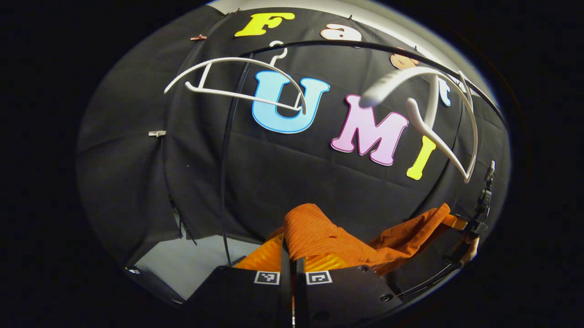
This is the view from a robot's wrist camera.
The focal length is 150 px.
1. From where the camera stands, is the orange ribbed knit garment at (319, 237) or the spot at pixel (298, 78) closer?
the orange ribbed knit garment at (319, 237)
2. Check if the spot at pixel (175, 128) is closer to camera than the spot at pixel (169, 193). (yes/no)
yes
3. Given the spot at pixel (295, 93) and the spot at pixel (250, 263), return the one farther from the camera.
the spot at pixel (295, 93)
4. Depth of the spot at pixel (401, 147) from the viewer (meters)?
approximately 0.561 m
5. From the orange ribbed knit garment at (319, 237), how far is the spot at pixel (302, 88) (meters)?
approximately 0.601 m
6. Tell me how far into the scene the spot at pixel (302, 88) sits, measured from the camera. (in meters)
approximately 0.522 m
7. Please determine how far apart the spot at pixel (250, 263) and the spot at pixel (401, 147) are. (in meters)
approximately 0.765 m
